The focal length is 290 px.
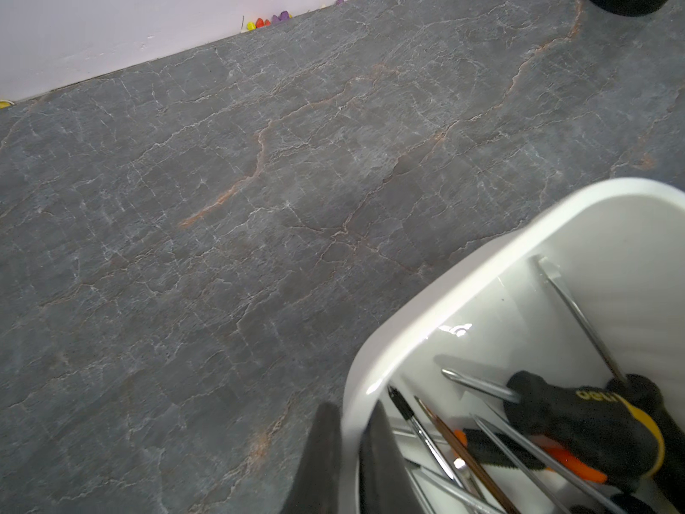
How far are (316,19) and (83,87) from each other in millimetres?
252

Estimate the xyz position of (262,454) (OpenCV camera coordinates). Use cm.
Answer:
(-5.0, 11.6, 18.2)

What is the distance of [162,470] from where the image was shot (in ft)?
0.59

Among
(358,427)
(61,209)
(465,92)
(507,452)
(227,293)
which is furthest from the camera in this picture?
(465,92)

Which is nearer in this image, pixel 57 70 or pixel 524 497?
pixel 524 497

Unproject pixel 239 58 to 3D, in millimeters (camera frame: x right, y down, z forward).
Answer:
(-109, -197, 300)

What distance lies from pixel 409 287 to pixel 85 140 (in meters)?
0.32

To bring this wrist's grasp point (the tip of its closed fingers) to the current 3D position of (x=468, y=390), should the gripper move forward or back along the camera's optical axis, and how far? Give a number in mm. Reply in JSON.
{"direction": "forward", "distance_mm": 65}

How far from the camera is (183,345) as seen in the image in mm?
204

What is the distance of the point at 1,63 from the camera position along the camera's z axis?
26.8 cm

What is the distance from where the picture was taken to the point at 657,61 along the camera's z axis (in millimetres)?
298

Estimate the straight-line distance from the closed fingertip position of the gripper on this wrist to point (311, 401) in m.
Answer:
0.11

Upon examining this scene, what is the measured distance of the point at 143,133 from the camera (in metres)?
0.27

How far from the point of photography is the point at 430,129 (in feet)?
0.88

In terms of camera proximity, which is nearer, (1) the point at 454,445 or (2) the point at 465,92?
(1) the point at 454,445

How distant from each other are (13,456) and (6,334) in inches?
3.08

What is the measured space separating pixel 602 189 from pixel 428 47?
291mm

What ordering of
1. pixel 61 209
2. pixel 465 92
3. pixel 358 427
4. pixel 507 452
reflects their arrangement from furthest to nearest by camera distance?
1. pixel 465 92
2. pixel 61 209
3. pixel 507 452
4. pixel 358 427

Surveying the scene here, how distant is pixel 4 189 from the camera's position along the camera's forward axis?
0.810 feet

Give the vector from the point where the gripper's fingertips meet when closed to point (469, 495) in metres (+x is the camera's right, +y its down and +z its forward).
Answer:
(0.062, 0.058, 0.044)

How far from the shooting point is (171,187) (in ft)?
0.81

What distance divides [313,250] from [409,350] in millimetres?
162

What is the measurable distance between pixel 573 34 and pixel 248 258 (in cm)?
40.7

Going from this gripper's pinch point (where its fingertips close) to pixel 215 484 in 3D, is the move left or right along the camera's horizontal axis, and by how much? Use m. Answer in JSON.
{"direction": "left", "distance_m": 0.077}

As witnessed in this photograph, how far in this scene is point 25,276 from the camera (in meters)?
0.22

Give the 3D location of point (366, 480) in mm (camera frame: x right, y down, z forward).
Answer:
(5, 44, 61)

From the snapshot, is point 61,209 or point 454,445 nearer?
point 454,445
